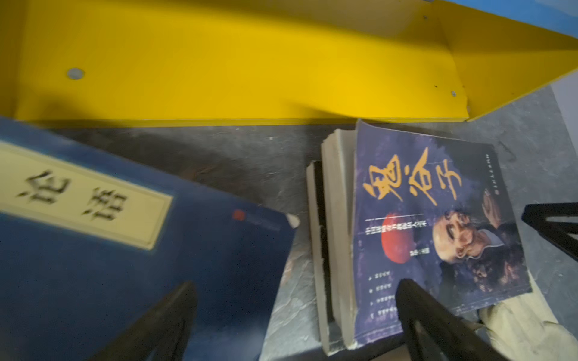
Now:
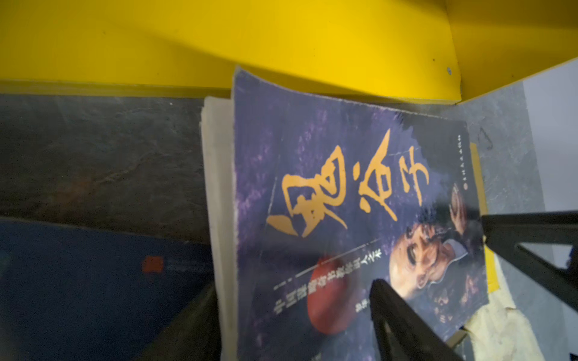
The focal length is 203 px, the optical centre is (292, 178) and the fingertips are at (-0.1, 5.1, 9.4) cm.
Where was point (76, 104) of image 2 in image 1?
[190, 131]
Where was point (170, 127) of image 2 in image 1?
[236, 143]
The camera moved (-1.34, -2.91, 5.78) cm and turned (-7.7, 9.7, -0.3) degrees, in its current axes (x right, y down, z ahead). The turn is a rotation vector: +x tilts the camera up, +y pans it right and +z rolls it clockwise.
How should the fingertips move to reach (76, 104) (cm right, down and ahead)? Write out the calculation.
In image 1: (190, 131)
Lens distortion: small
Corrected for the turn = (190, 131) rotated by (7.7, -9.7, 0.3) degrees = (137, 93)
Parallax in x = 137 - 76 = 61 px
Pixels from centre = 137 - 292 = -155 px
Depth = (focal length * move right - pixels from centre * move ahead) / parallax = (203 * (-1.34) - (-155) * 5.78) / 61 = (-272.02 - (-895.9)) / 61 = 623.88 / 61 = 10.2 cm
Right of the camera ~ -10.9 cm
Down from the camera ~ -3.5 cm
Offset = (right, down, depth) - fingertips = (-10.9, -3.5, 10.2) - (-0.1, 5.1, 9.4) = (-10.8, -8.6, 0.8) cm
Between the fingers? no
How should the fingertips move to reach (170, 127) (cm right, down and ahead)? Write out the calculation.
In image 1: (236, 143)
Lens distortion: small
Corrected for the turn = (236, 143) rotated by (7.7, -9.7, 0.3) degrees = (194, 110)
Parallax in x = 194 - 170 = 24 px
Pixels from centre = 194 - 292 = -98 px
Depth = (focal length * move right - pixels from centre * move ahead) / parallax = (203 * (-1.34) - (-98) * 5.78) / 24 = (-272.02 - (-566.44)) / 24 = 294.42 / 24 = 12.3 cm
Right of the camera ~ -7.4 cm
Down from the camera ~ -2.8 cm
Offset = (right, down, depth) - fingertips = (-7.4, -2.8, 12.3) - (-0.1, 5.1, 9.4) = (-7.3, -7.9, 2.9) cm
Between the fingers? no
